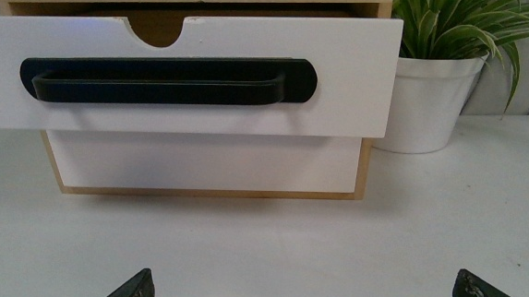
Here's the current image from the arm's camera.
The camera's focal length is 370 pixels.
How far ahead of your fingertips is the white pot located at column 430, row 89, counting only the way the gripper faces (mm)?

391

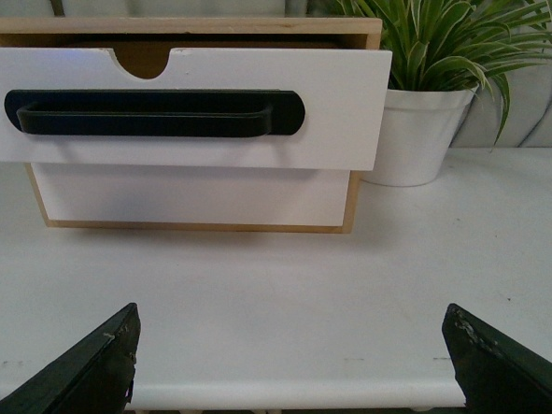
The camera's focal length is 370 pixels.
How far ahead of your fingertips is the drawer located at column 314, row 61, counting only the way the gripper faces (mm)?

180

